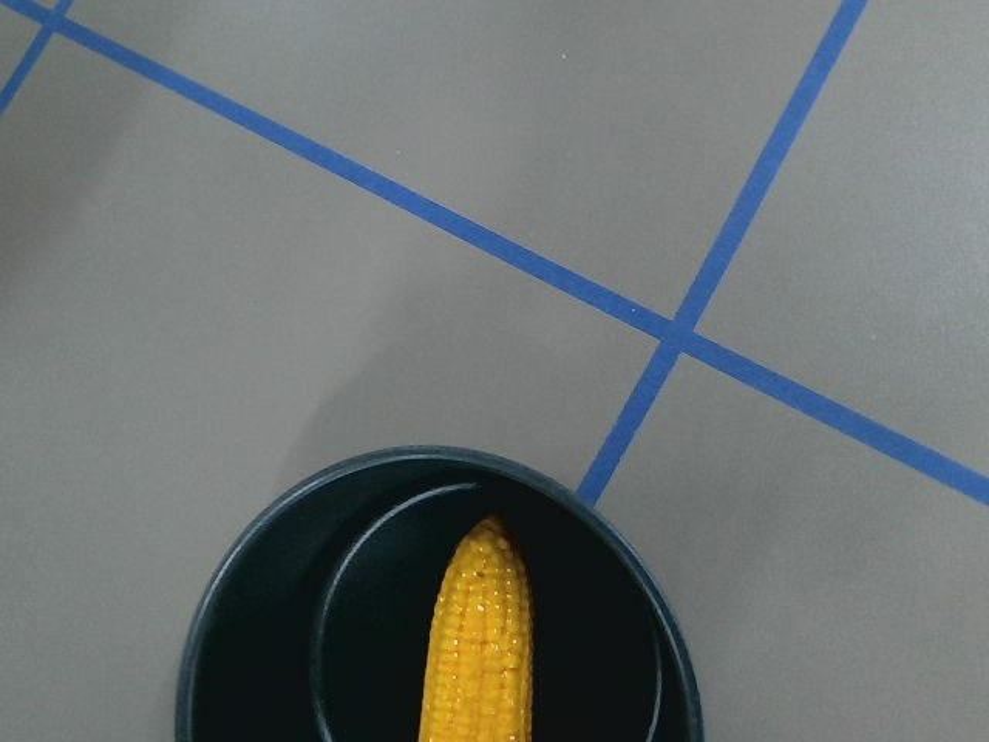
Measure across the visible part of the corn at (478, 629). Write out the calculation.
True size ≈ 3.8 cm
Opposite edges: (432, 628), (530, 631)
Apparent size = √((530 − 432)² + (631 − 628)²) = 98 px
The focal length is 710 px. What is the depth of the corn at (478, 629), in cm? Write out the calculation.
Distance from the camera = focal length × true size / apparent size = 710 × 3.8 / 98 = 27.5 cm
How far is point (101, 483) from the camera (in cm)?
36.1
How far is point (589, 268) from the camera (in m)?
0.328
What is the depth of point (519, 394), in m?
0.324
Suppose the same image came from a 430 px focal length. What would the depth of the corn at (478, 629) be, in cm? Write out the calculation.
Distance from the camera = focal length × true size / apparent size = 430 × 3.8 / 98 = 16.7 cm
